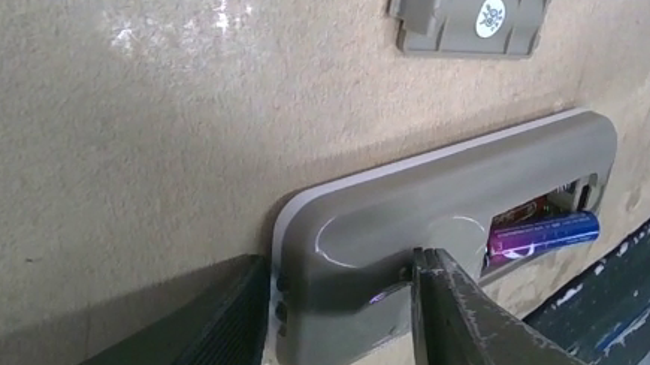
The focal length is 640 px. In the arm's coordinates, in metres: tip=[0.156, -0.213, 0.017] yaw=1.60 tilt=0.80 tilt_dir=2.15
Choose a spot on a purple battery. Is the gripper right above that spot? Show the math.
Purple battery: at (517, 241)
Spot straight below the gripper: (346, 259)
Error right in the image: about 0.058 m
Error up in the image: about -0.019 m, after correcting for the viewing angle (in raw pixels, the point is above the landing spot)
Image right, in the arm's axes = (cos(yaw), sin(yaw)) = (cos(1.60), sin(1.60)) = (-0.029, 1.000)
Image up, in the arm's axes = (-sin(yaw), cos(yaw)) = (-1.000, -0.029)
Move = error right * image right + error up * image up = 0.058 * (-0.029, 1.000) + (-0.019) * (-1.000, -0.029) = (0.017, 0.059) m
Goal = tip + move = (0.156, -0.213) + (0.017, 0.059) = (0.173, -0.154) m
Distance to move = sqrt(0.017^2 + 0.059^2) = 0.061 m
Lined up (within 0.02 m)? 0.061 >= 0.02, so no
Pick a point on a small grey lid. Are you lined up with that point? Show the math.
Small grey lid: at (469, 6)
Spot straight below the gripper: (346, 259)
Error right in the image: about 0.048 m
Error up in the image: about 0.050 m
Image right, in the arm's axes = (cos(yaw), sin(yaw)) = (cos(1.60), sin(1.60)) = (-0.029, 1.000)
Image up, in the arm's axes = (-sin(yaw), cos(yaw)) = (-1.000, -0.029)
Move = error right * image right + error up * image up = 0.048 * (-0.029, 1.000) + 0.050 * (-1.000, -0.029) = (-0.051, 0.047) m
Goal = tip + move = (0.156, -0.213) + (-0.051, 0.047) = (0.105, -0.166) m
Distance to move = sqrt((-0.051)^2 + 0.047^2) = 0.069 m
Lined up (within 0.02 m)? 0.069 >= 0.02, so no
